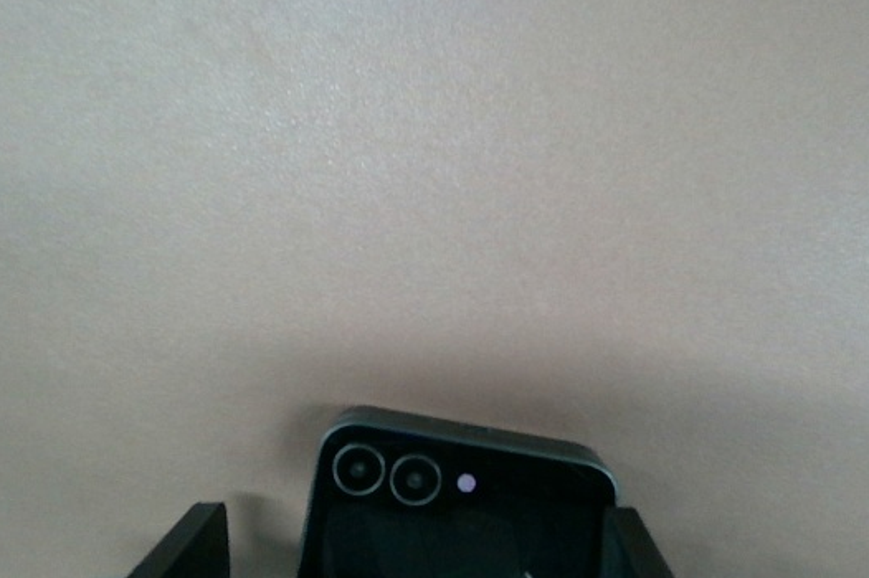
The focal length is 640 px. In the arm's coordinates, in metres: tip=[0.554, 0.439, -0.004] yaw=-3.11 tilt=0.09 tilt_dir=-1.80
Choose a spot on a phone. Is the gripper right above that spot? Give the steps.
Phone: pixel (453, 542)
Spot straight below the gripper: (421, 522)
Error right in the image ≈ 0.008 m
Error up in the image ≈ 0.001 m
Image right, in the arm's axes = (cos(yaw), sin(yaw)) = (cos(-3.11), sin(-3.11)) = (-1.000, -0.032)
Image up, in the arm's axes = (-sin(yaw), cos(yaw)) = (0.032, -1.000)
Move = error right × image right + error up × image up = 0.008 × (-1.000, -0.032) + 0.001 × (0.032, -1.000) = (-0.008, -0.001) m
Target = tip + move = (0.554, 0.439) + (-0.008, -0.001) = (0.546, 0.438) m
Distance to move = √((-0.008)² + (-0.001)²) = 0.008 m
Lined up (within 0.02 m)? 0.008 < 0.02, so yes
